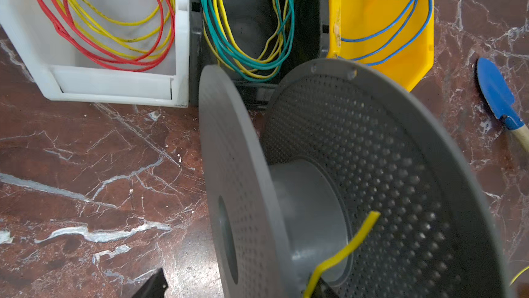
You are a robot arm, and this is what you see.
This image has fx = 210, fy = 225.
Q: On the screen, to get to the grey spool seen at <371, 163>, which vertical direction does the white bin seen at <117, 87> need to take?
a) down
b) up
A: a) down
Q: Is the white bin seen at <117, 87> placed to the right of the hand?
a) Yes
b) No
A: b) No
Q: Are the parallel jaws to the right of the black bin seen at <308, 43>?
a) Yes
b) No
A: b) No
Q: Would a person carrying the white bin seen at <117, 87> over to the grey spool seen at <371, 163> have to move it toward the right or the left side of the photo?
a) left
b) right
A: b) right
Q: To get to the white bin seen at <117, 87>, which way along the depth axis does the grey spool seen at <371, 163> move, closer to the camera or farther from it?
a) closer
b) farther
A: b) farther
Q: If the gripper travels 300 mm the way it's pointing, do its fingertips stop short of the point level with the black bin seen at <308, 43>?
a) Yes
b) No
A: b) No
